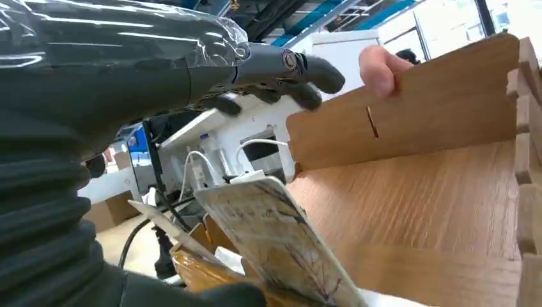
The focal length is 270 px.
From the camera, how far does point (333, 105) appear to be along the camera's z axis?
25.0 centimetres

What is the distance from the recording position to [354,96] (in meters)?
0.233

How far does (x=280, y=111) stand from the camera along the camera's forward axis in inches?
29.03

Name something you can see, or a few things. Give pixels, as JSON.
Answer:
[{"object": "box", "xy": [435, 211]}, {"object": "card", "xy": [277, 241]}]

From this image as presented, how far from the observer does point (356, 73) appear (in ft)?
1.469
